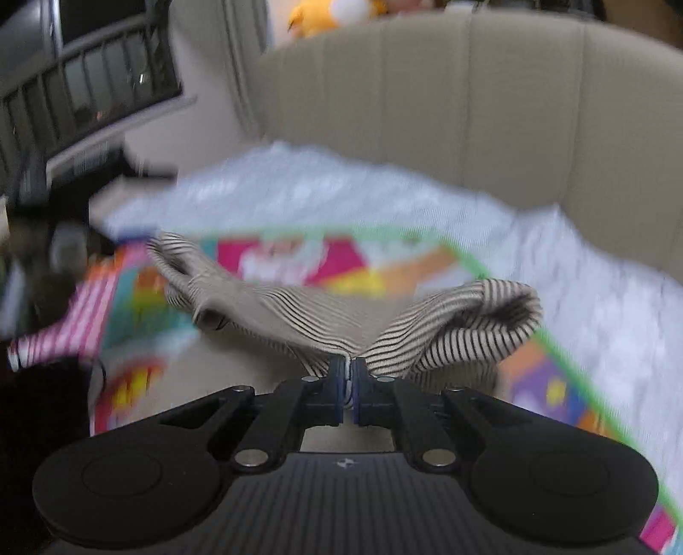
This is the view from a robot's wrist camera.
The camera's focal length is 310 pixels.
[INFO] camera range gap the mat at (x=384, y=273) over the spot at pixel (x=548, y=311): 7.9 centimetres.
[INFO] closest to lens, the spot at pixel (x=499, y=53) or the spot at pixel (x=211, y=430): The spot at pixel (x=211, y=430).
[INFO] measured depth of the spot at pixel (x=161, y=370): 28.1 centimetres.
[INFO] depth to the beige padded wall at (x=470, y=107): 40.0 centimetres.
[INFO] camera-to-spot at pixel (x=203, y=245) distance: 46.3 centimetres.
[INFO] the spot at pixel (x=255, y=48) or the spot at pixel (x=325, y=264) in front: The spot at pixel (x=325, y=264).
